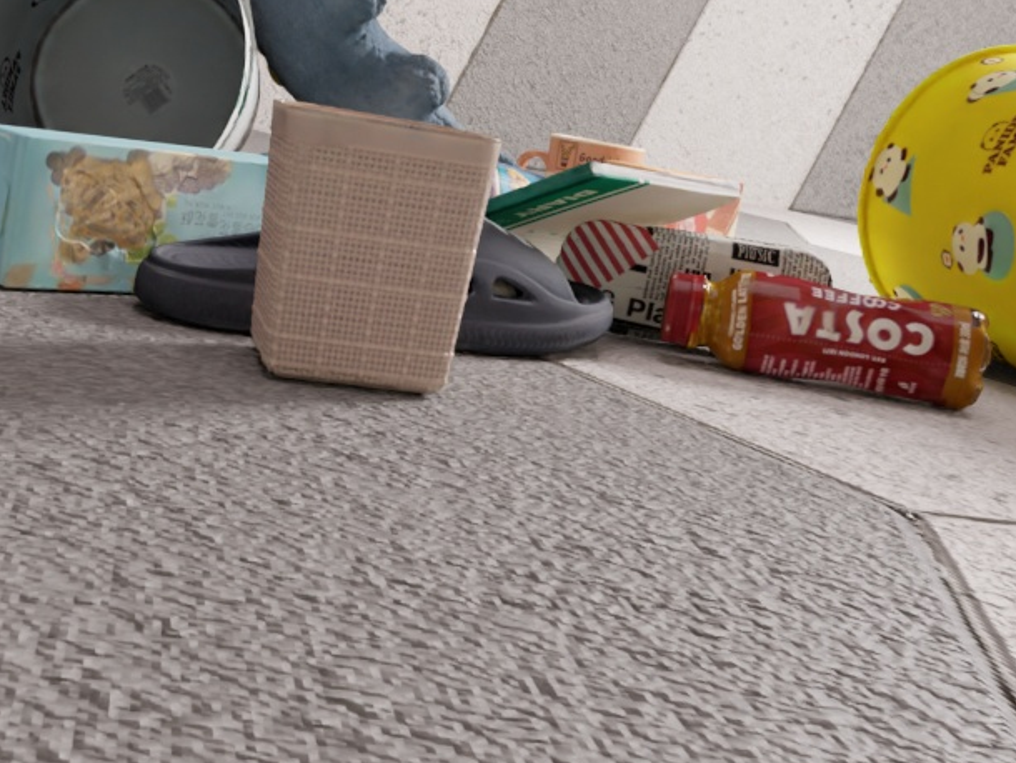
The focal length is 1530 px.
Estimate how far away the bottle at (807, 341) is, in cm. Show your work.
Edge pixels: (665, 303), (990, 362)
True size ≈ 18.3 cm
Size in the image = √((990 − 665)² + (362 − 303)²) = 330 px
Distance from the camera = focal length × true size / size in the image = 1530 × 18.3 / 330 = 84.8 cm
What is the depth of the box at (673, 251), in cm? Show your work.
Edge pixels: (557, 260), (830, 284)
True size ≈ 16.1 cm
Size in the image = √((830 − 557)² + (284 − 260)²) = 274 px
Distance from the camera = focal length × true size / size in the image = 1530 × 16.1 / 274 = 89.9 cm
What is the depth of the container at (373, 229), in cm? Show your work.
Edge pixels: (385, 116), (338, 385)
True size ≈ 11.7 cm
Size in the image = √((385 − 338)² + (385 − 116)²) = 273 px
Distance from the camera = focal length × true size / size in the image = 1530 × 11.7 / 273 = 65.6 cm
